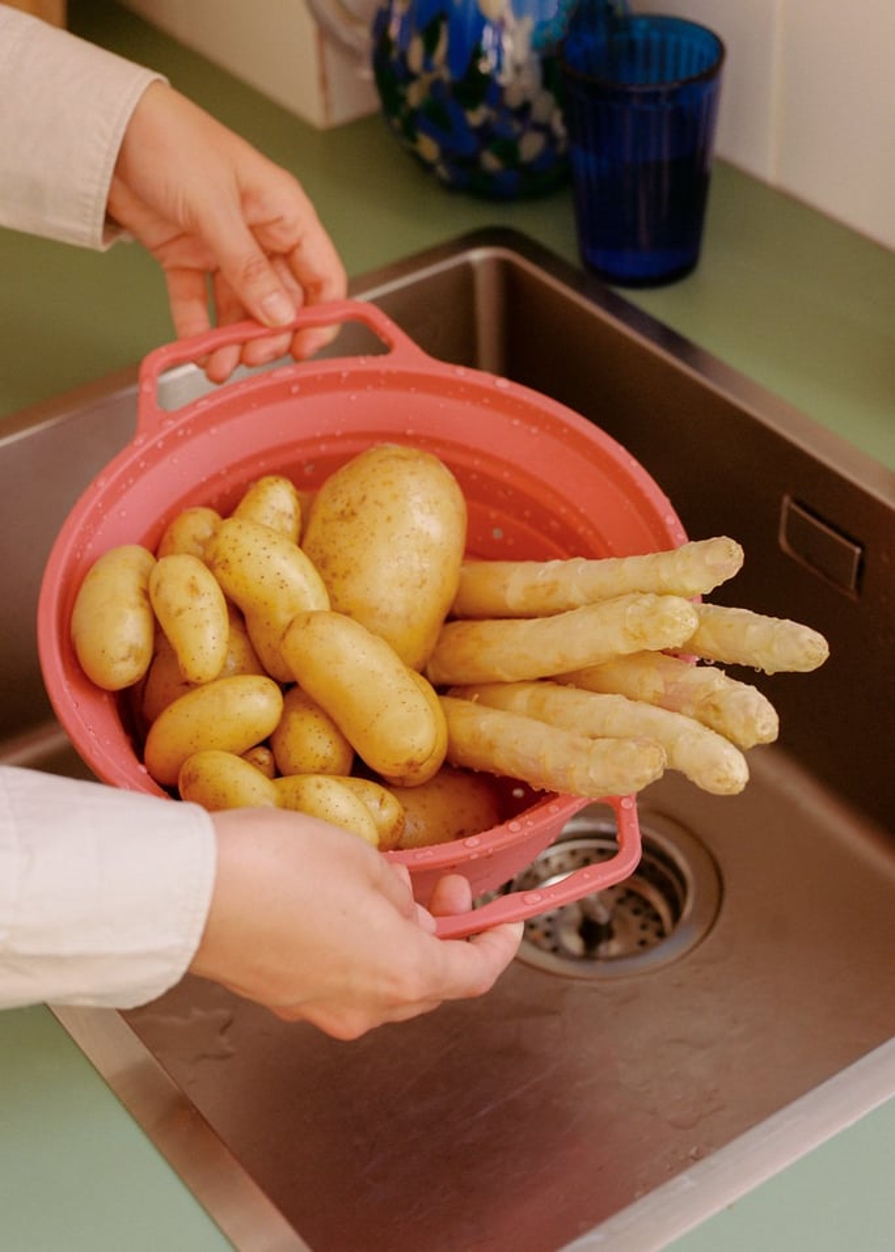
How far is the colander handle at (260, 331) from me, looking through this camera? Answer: 0.964 metres
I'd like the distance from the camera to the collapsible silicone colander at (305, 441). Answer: 0.980 metres
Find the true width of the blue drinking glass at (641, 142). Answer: 0.065 metres
